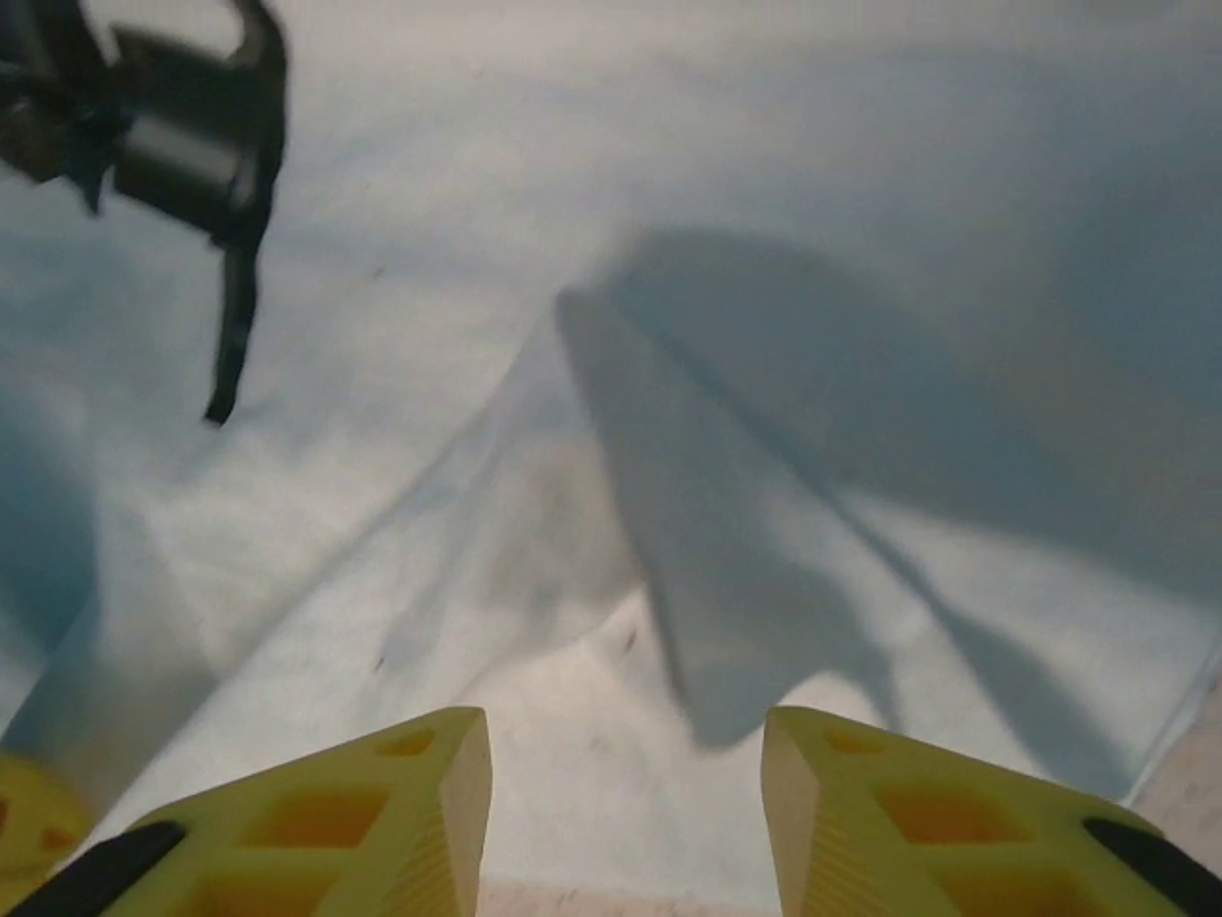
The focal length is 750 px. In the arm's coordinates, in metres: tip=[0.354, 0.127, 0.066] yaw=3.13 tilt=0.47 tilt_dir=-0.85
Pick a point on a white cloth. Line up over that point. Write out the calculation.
White cloth: pixel (854, 440)
Spot straight below the gripper: (714, 616)
Gap right in the image ≈ 0.025 m
Gap up in the image ≈ 0.034 m
Image right, in the arm's axes = (cos(yaw), sin(yaw)) = (cos(3.13), sin(3.13)) = (-1.000, 0.012)
Image up, in the arm's axes = (-sin(yaw), cos(yaw)) = (-0.012, -1.000)
Move = gap right · image right + gap up · image up = 0.025 · (-1.000, 0.012) + 0.034 · (-0.012, -1.000) = (-0.025, -0.034) m
Target = tip + move = (0.354, 0.127) + (-0.025, -0.034) = (0.329, 0.093) m
Length of the move = √((-0.025)² + (-0.034)²) = 0.042 m
Lined up already (within 0.02 m)? 0.042 ≥ 0.02, so no
